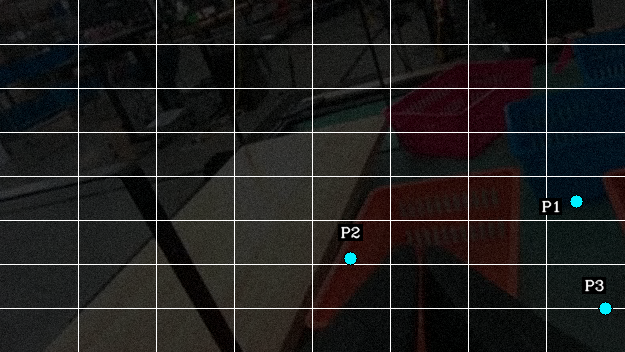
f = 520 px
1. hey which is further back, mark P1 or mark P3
I'd go with mark P1.
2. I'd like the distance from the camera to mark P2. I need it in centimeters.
I'd estimate 37.2 cm.
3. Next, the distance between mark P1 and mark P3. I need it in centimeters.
12.2 cm
